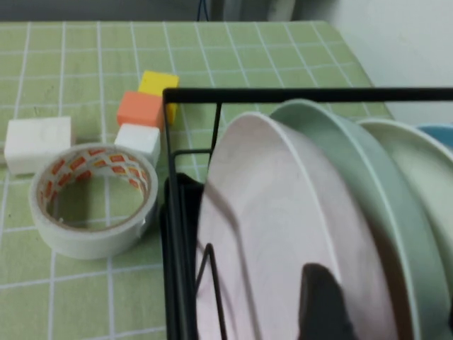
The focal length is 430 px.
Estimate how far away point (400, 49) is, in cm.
48.5
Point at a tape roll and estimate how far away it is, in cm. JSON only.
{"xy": [85, 161], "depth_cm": 34.9}
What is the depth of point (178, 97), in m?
0.263
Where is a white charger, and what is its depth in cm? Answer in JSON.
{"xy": [35, 139], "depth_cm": 35.8}
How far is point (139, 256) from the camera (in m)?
0.327
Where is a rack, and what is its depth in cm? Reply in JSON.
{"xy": [178, 217], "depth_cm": 20.2}
